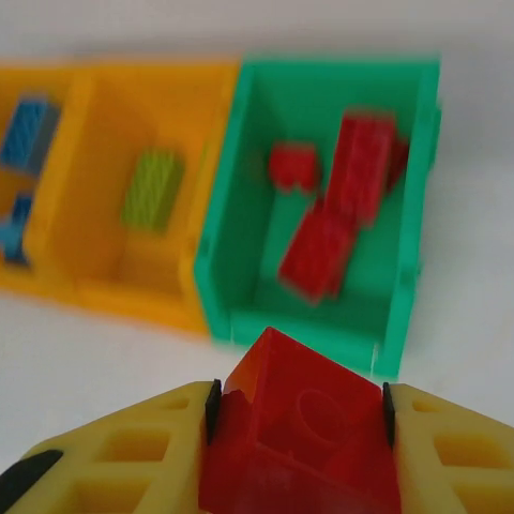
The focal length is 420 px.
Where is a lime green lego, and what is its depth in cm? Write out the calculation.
Pixel: (150, 198)
Opposite edges: (141, 228), (165, 151)
Size in the image = sqrt((165 - 141)^2 + (228 - 151)^2) = 81 px
Physical size ≈ 6.4 cm
Distance = focal length * physical size / size in the image = 420 * 6.4 / 81 = 33.2 cm
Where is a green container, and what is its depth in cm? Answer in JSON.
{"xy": [295, 101], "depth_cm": 27.6}
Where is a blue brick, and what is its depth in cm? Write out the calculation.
Pixel: (33, 123)
Opposite edges: (17, 169), (42, 98)
Size in the image = sqrt((42 - 17)^2 + (169 - 98)^2) = 75 px
Physical size ≈ 6.3 cm
Distance = focal length * physical size / size in the image = 420 * 6.3 / 75 = 35.3 cm
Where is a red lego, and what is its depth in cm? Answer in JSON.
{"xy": [300, 447], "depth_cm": 7.2}
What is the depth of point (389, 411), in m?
0.078
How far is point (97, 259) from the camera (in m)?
0.321
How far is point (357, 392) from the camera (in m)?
0.087
